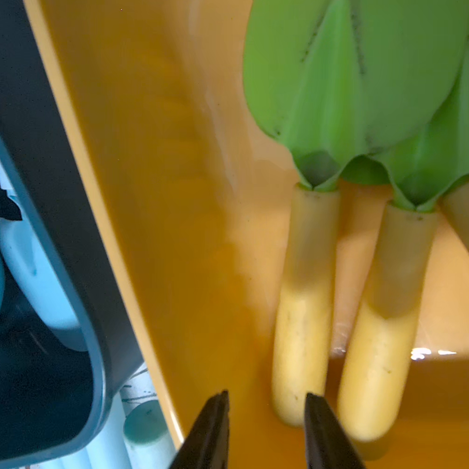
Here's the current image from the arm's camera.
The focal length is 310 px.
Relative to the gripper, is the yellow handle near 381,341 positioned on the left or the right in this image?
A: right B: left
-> A: right
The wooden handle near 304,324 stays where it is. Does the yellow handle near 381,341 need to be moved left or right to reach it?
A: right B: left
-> B: left
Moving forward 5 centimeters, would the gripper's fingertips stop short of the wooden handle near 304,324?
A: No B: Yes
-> A: No
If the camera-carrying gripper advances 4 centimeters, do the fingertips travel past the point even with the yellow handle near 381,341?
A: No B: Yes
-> B: Yes
